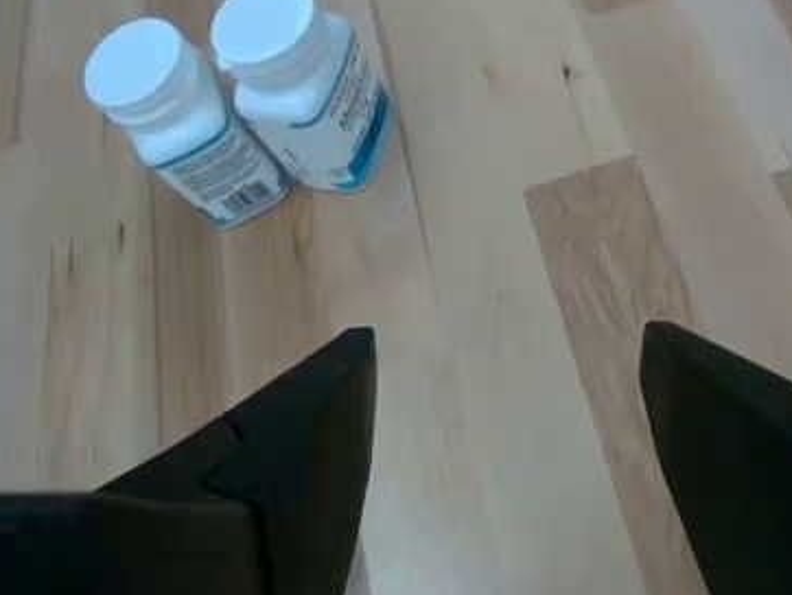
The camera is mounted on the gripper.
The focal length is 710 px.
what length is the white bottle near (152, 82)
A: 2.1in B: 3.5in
B
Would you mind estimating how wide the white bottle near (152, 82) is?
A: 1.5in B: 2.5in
A
